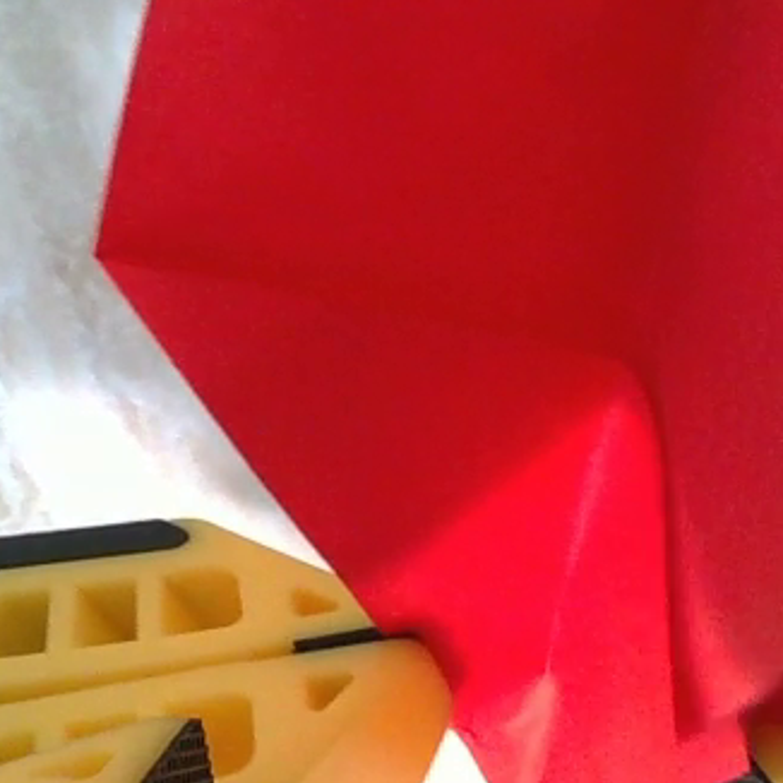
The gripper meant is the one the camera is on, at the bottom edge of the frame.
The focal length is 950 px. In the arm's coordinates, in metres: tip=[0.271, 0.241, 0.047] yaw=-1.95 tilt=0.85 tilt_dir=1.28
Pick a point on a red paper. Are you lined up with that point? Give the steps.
Red paper: at (676, 229)
Where the gripper would land if it went straight down: (613, 647)
Gap right in the image ≈ -0.003 m
Gap up in the image ≈ 0.046 m
Image right, in the arm's axes = (cos(yaw), sin(yaw)) = (cos(-1.95), sin(-1.95)) = (-0.370, -0.929)
Image up, in the arm's axes = (-sin(yaw), cos(yaw)) = (0.929, -0.370)
Move = gap right × image right + gap up × image up = -0.003 × (-0.370, -0.929) + 0.046 × (0.929, -0.370) = (0.044, -0.014) m
Target = tip + move = (0.271, 0.241) + (0.044, -0.014) = (0.315, 0.227) m
Length of the move = √(0.044² + (-0.014)²) = 0.046 m
Lined up (within 0.02 m)? 0.046 ≥ 0.02, so no
